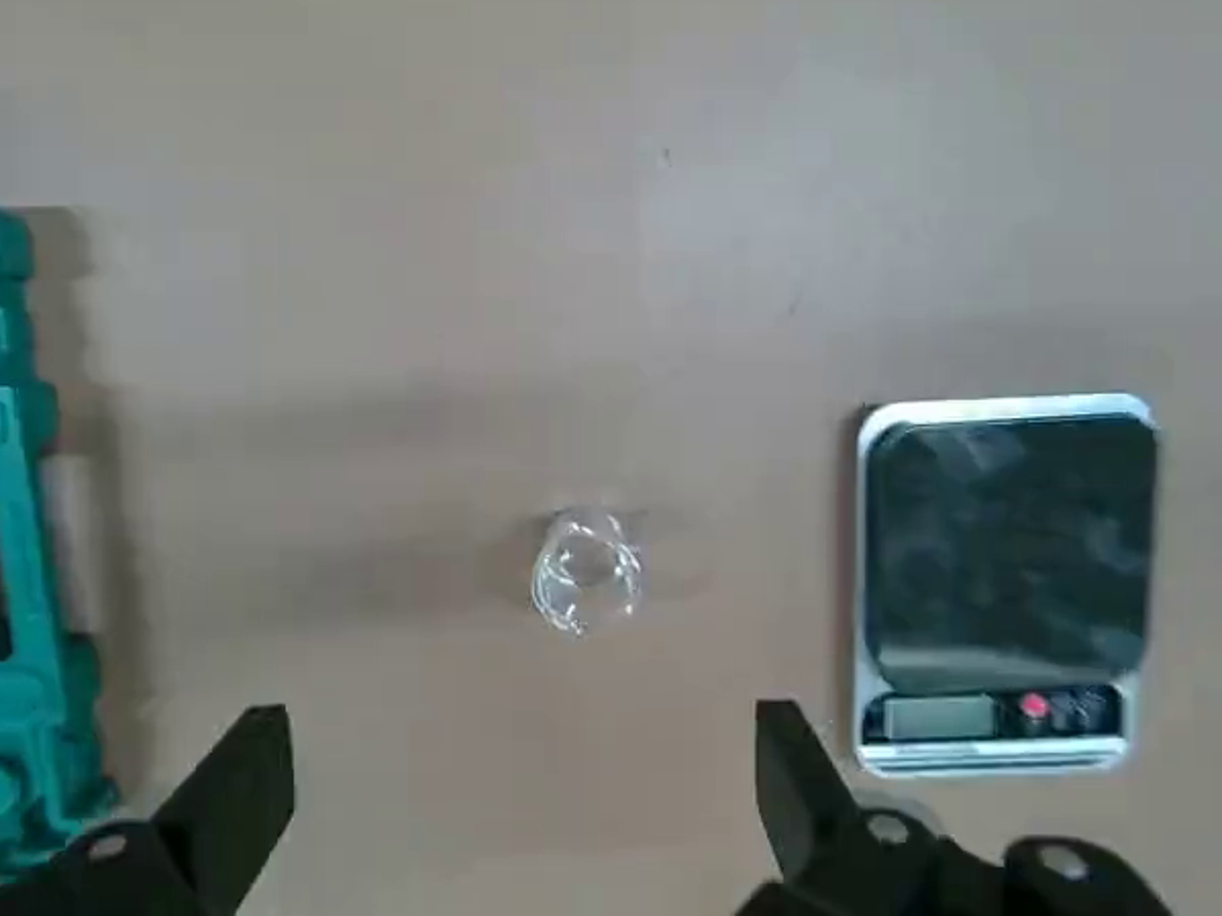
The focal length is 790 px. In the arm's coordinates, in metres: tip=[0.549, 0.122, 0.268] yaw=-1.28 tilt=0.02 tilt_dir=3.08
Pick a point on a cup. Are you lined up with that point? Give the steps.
Cup: at (586, 572)
Going straight down, the gripper lands at: (563, 466)
Error right in the image ≈ 0.012 m
Error up in the image ≈ -0.057 m
Image right, in the arm's axes = (cos(yaw), sin(yaw)) = (cos(-1.28), sin(-1.28)) = (0.287, -0.958)
Image up, in the arm's axes = (-sin(yaw), cos(yaw)) = (0.958, 0.287)
Move = error right × image right + error up × image up = 0.012 × (0.287, -0.958) + (-0.057) × (0.958, 0.287) = (-0.051, -0.028) m
Target = tip + move = (0.549, 0.122) + (-0.051, -0.028) = (0.498, 0.094) m
Distance to move = √((-0.051)² + (-0.028)²) = 0.058 m
Lined up (within 0.02 m)? 0.058 ≥ 0.02, so no
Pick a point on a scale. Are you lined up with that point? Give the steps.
Scale: at (1004, 580)
Going straight down, the gripper lands at: (563, 466)
Error right in the image ≈ 0.221 m
Error up in the image ≈ -0.054 m
Image right, in the arm's axes = (cos(yaw), sin(yaw)) = (cos(-1.28), sin(-1.28)) = (0.287, -0.958)
Image up, in the arm's axes = (-sin(yaw), cos(yaw)) = (0.958, 0.287)
Move = error right × image right + error up × image up = 0.221 × (0.287, -0.958) + (-0.054) × (0.958, 0.287) = (0.012, -0.227) m
Target = tip + move = (0.549, 0.122) + (0.012, -0.227) = (0.561, -0.105) m
Distance to move = √(0.012² + (-0.227)²) = 0.227 m
Lined up (within 0.02 m)? 0.227 ≥ 0.02, so no
